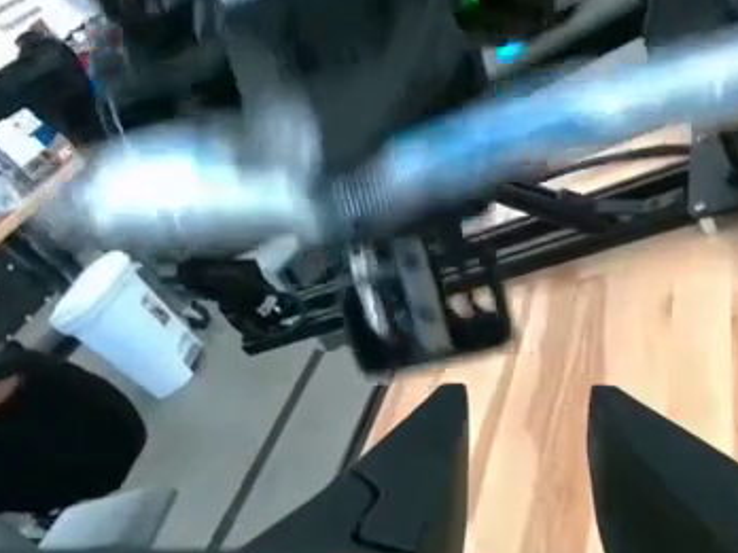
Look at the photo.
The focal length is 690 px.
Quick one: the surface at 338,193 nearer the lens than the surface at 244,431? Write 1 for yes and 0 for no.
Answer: 1
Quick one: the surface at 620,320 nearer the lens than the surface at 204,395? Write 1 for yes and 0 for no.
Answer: 1
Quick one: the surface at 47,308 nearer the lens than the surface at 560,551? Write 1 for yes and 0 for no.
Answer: 0
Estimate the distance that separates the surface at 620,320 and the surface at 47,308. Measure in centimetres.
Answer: roughly 370.7 centimeters
